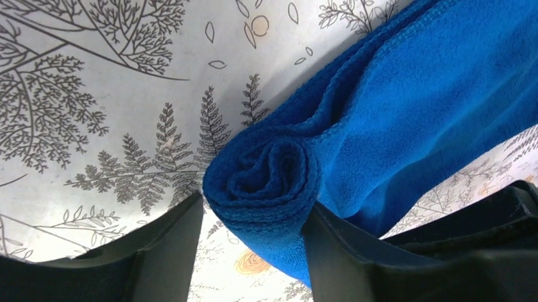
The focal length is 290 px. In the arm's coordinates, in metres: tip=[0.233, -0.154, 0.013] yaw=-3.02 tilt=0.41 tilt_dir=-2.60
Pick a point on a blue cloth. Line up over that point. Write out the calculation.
Blue cloth: at (424, 96)
Spot straight below the gripper: (250, 200)
Gap right in the image ≈ 0.096 m
Gap up in the image ≈ 0.043 m
Image right, in the arm's axes = (cos(yaw), sin(yaw)) = (cos(-3.02), sin(-3.02)) = (-0.993, -0.121)
Image up, in the arm's axes = (-sin(yaw), cos(yaw)) = (0.121, -0.993)
Move = gap right * image right + gap up * image up = 0.096 * (-0.993, -0.121) + 0.043 * (0.121, -0.993) = (-0.090, -0.054) m
Target = tip + move = (0.233, -0.154) + (-0.090, -0.054) = (0.143, -0.208) m
Length of the move = sqrt((-0.090)^2 + (-0.054)^2) = 0.105 m
Lined up before the move (within 0.02 m)? 0.105 >= 0.02, so no
